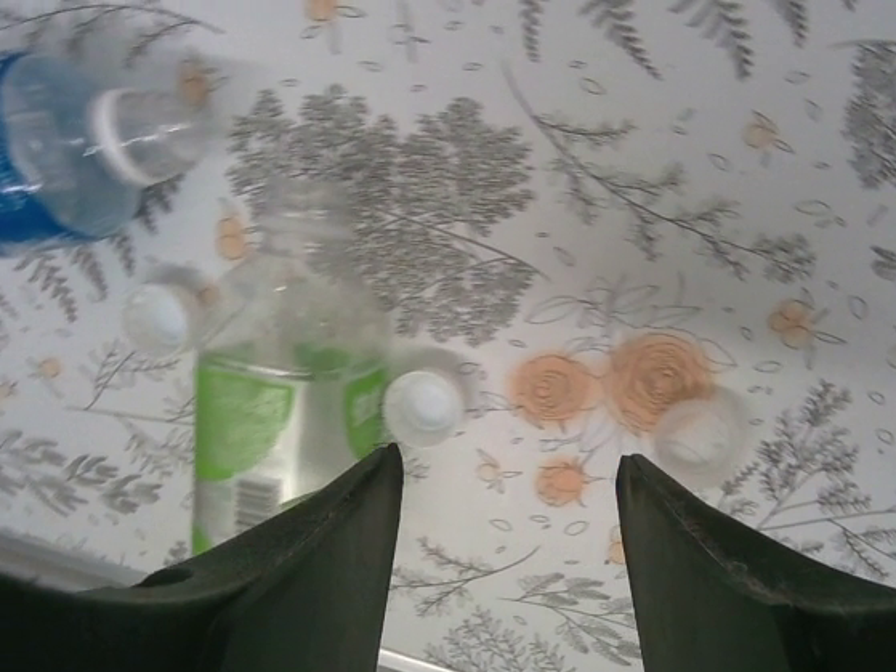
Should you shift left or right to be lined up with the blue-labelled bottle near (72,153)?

left

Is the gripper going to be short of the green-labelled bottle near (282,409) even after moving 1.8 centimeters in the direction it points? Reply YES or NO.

YES

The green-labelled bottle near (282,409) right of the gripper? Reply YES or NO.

NO

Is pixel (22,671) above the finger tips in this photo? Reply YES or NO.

NO

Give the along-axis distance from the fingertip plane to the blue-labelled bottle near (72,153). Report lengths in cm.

about 11.8 centimeters

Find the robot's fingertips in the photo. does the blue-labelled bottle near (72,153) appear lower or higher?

higher

